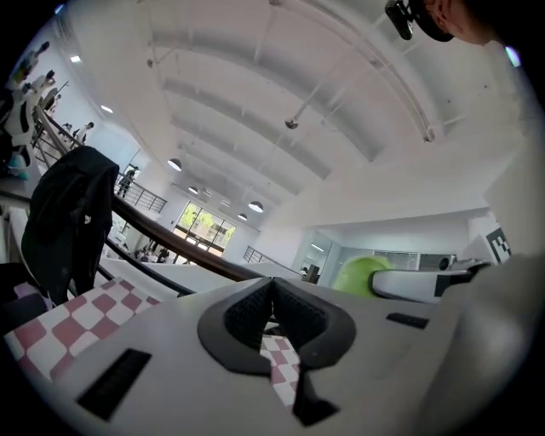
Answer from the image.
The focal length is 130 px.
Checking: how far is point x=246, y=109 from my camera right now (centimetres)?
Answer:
247.0
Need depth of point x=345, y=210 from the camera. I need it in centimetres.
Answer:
230.0
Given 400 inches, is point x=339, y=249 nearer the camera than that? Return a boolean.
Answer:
true
